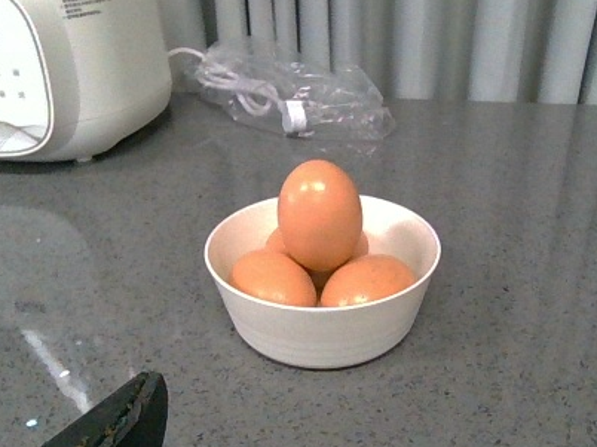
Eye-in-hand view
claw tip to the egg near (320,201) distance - 7.5 inches.
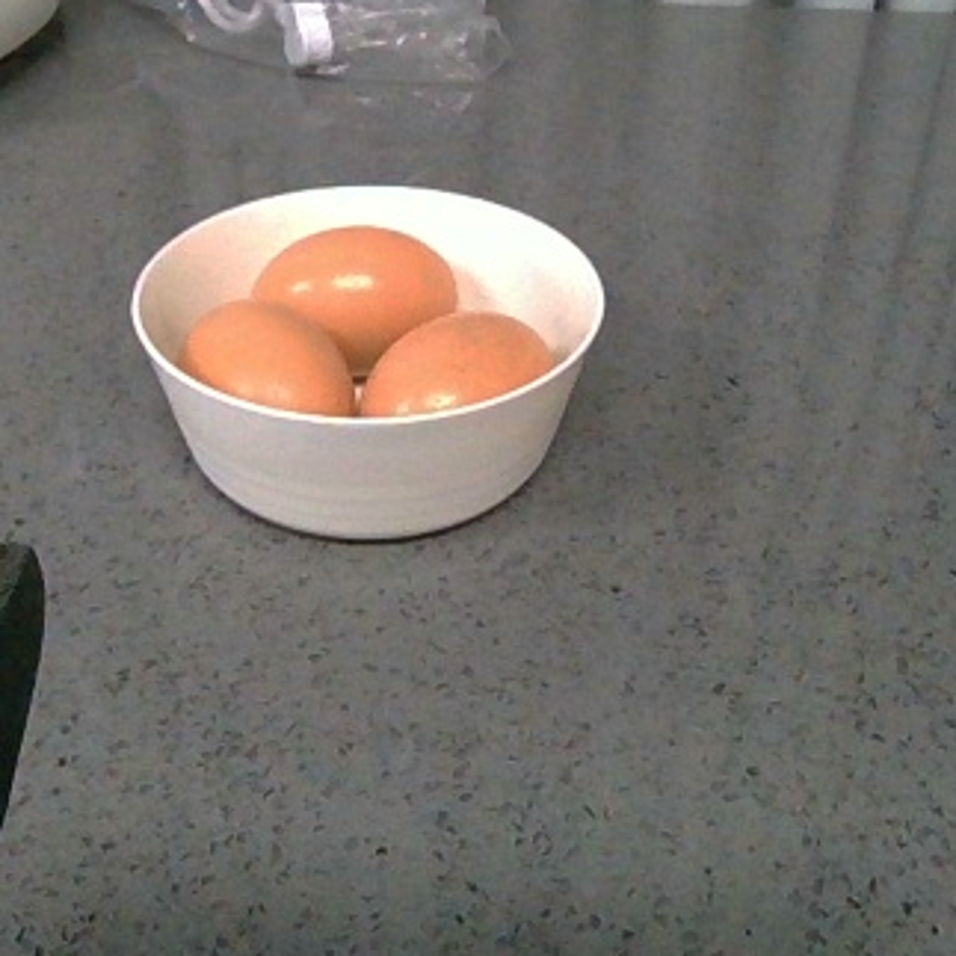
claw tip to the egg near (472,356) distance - 7.1 inches.
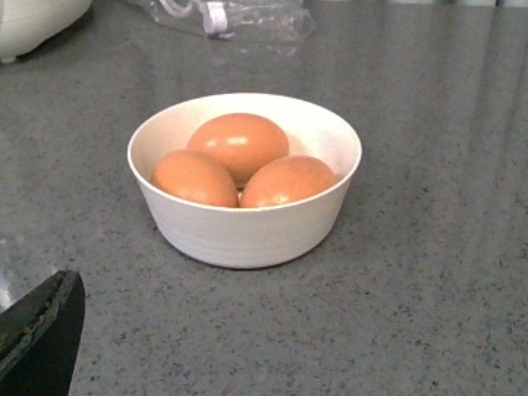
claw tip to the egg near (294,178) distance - 7.1 inches.
